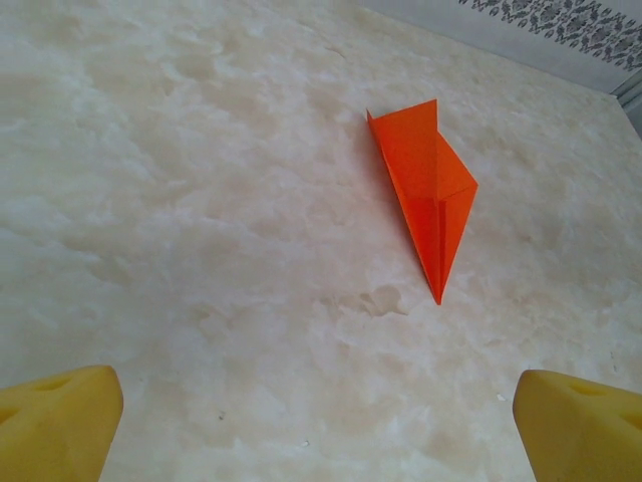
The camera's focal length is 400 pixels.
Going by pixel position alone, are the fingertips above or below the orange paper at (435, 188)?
Below
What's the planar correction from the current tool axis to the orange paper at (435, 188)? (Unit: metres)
0.109 m to the right, 0.041 m down
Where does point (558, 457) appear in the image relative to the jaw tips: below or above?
Below
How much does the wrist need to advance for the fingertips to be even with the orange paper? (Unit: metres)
Around 0.280 m
